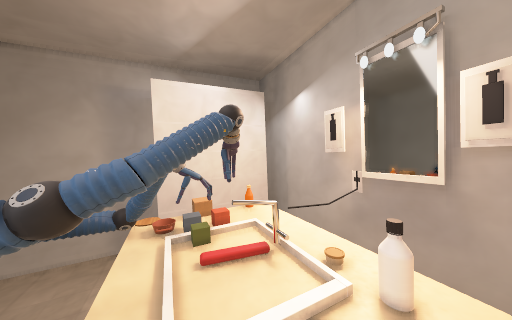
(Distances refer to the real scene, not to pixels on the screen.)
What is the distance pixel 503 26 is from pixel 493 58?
0.15 m

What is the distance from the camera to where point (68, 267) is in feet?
7.49

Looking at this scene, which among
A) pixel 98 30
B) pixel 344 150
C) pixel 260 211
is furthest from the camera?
pixel 98 30

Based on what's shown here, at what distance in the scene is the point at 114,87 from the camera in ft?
8.28

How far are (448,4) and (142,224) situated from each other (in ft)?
7.71

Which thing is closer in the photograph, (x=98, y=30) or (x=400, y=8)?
(x=400, y=8)

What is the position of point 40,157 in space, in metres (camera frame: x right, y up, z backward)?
(-2.606, 0.030, -2.219)

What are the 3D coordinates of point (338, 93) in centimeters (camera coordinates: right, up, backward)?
(85.9, 69.3, -191.1)

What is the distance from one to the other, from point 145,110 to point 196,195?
1.49 metres

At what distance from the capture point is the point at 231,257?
2.315 ft

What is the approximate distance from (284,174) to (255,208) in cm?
155.6

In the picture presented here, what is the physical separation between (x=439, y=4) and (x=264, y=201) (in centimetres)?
170.5

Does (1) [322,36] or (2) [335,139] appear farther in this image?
(1) [322,36]

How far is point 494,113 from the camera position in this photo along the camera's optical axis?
945 mm

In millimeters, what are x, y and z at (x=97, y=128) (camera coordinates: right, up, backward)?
(-2116, 421, -2450)

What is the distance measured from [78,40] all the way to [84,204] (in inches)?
111.82

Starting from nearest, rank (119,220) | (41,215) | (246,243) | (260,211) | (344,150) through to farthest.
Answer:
1. (41,215)
2. (246,243)
3. (119,220)
4. (260,211)
5. (344,150)

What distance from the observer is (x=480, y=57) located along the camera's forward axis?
1046 millimetres

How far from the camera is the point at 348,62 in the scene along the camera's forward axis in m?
1.79

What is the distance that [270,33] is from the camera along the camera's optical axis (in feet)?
6.96

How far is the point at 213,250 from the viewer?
0.80 meters

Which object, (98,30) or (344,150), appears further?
(98,30)

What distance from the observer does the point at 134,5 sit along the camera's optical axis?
166.0cm
